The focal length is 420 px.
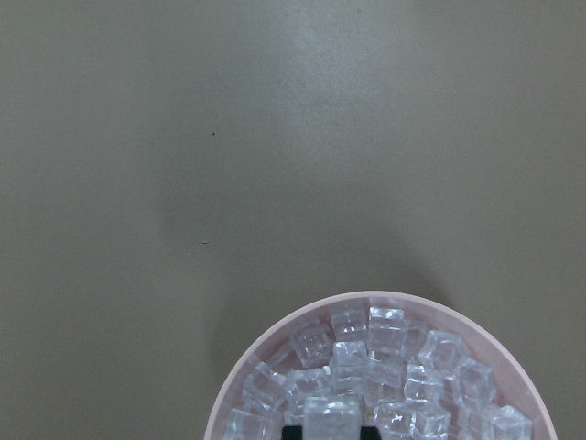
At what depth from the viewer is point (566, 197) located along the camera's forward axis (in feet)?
1.16

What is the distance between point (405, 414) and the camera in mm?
281

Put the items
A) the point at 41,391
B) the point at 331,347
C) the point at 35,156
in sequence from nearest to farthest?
the point at 331,347, the point at 41,391, the point at 35,156

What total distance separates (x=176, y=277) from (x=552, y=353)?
30.9 centimetres

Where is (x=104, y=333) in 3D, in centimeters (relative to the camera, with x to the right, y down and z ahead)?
(-15.5, 9.4, 34.7)

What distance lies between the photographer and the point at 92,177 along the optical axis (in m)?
0.37

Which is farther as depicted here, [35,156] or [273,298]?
[35,156]

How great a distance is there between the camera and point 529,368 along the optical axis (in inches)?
13.11

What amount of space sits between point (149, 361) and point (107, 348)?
1.45 inches

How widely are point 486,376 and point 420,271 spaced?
0.328 feet

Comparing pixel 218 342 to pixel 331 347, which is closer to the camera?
pixel 331 347

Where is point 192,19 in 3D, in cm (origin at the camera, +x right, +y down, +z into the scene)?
(-9.4, -18.4, 39.1)

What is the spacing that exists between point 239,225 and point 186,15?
0.20 m

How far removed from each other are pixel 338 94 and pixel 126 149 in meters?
0.19

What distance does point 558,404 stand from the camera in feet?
1.07

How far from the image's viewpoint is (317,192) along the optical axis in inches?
14.19

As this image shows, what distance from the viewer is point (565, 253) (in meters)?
0.35

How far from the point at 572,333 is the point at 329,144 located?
0.25 metres

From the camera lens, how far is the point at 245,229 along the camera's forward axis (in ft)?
1.17

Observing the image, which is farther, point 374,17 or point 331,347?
point 374,17

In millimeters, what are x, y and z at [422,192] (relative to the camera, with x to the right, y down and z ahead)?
(108, -22, 358)

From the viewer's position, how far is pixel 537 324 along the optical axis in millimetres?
338

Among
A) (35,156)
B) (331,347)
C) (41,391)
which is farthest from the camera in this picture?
(35,156)
